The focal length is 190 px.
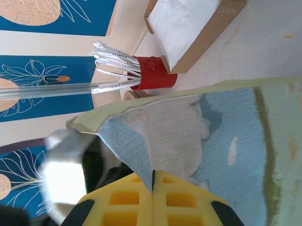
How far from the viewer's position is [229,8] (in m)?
0.322

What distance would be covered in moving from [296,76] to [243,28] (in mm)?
128

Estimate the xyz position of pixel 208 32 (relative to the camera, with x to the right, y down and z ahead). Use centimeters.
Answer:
(11.5, -16.0, 36.4)

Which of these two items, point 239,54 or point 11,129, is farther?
point 11,129

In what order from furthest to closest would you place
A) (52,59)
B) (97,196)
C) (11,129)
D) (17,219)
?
(11,129) → (52,59) → (17,219) → (97,196)

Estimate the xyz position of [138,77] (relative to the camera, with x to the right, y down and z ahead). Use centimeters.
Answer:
(-3.4, -10.4, 54.2)

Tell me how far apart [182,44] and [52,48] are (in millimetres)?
473

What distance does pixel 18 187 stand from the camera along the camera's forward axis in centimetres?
74.9

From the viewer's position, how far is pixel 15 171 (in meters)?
0.759

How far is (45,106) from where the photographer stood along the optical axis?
878 mm

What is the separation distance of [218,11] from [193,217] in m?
0.353

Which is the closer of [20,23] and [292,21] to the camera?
[292,21]

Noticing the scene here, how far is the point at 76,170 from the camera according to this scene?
130mm

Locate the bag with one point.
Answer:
(226, 136)

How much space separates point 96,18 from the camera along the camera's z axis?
0.564 m

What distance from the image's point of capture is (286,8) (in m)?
0.273

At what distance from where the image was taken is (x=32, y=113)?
848mm

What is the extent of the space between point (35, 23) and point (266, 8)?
0.566 meters
